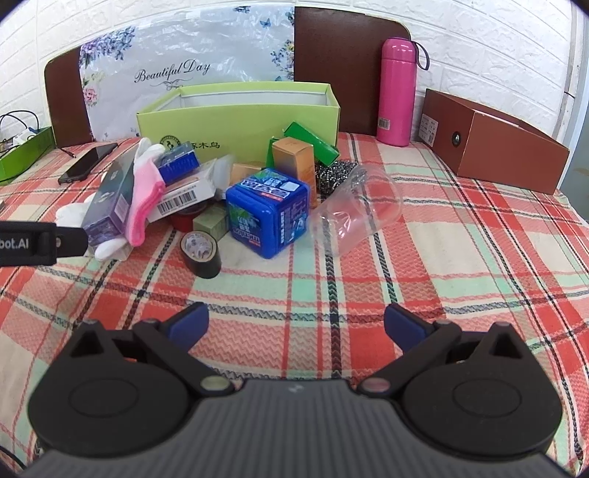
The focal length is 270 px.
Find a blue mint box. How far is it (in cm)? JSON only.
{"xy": [268, 204], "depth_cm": 20.9}
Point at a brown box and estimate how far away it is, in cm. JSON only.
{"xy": [483, 143], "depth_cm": 32.2}
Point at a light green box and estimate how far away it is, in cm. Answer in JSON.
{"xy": [224, 118], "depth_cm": 31.2}
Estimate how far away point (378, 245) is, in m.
0.26
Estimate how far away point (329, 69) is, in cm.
41.8
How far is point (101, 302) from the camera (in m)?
0.18
